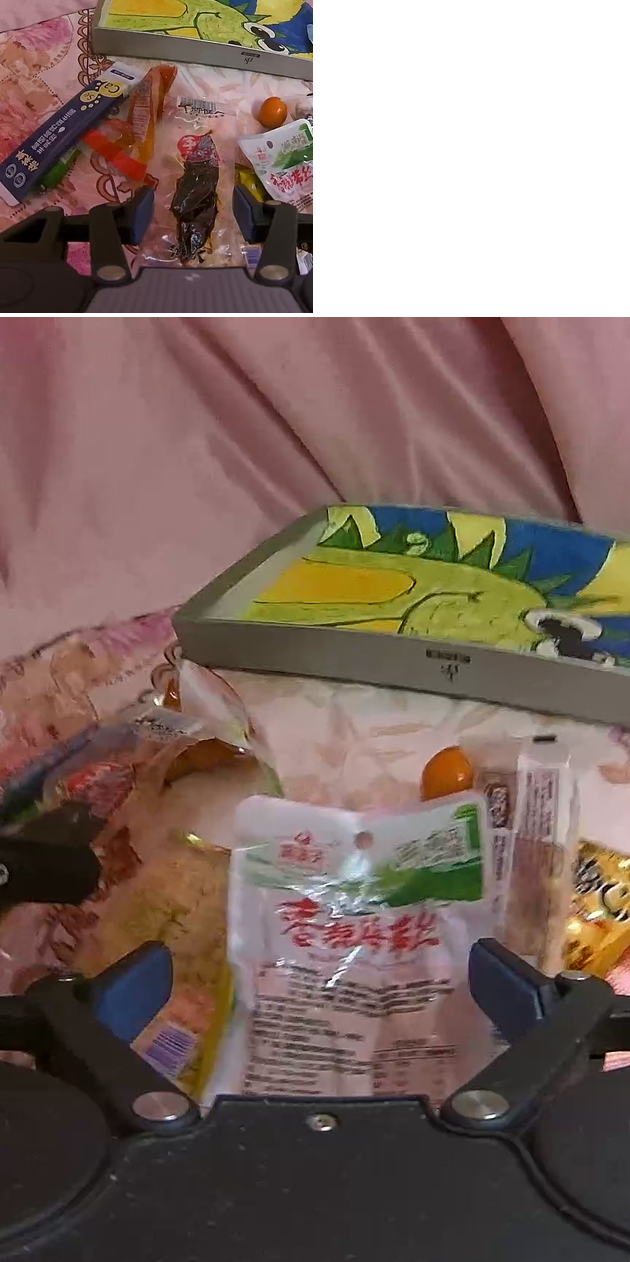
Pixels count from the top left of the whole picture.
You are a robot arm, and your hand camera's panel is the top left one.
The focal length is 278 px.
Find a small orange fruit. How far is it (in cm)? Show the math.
Pixel: (273, 112)
Endpoints: (259, 107), (286, 119)
Span in pixels = √((286 − 259)² + (119 − 107)²) = 30 px
Physical span ≈ 3.2 cm
Depth = focal length × physical span / span in pixels = 278 × 3.2 / 30 = 29.7 cm
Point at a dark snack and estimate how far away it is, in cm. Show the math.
Pixel: (197, 182)
Endpoints: (173, 195), (217, 197)
Span in pixels = √((217 − 173)² + (197 − 195)²) = 44 px
Physical span ≈ 2.4 cm
Depth = focal length × physical span / span in pixels = 278 × 2.4 / 44 = 15.2 cm
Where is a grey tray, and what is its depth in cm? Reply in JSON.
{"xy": [217, 53], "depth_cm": 31.7}
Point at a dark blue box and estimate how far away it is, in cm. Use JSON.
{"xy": [61, 134], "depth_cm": 20.9}
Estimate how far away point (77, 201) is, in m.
0.201
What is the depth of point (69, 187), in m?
0.206
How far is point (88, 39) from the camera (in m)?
0.306
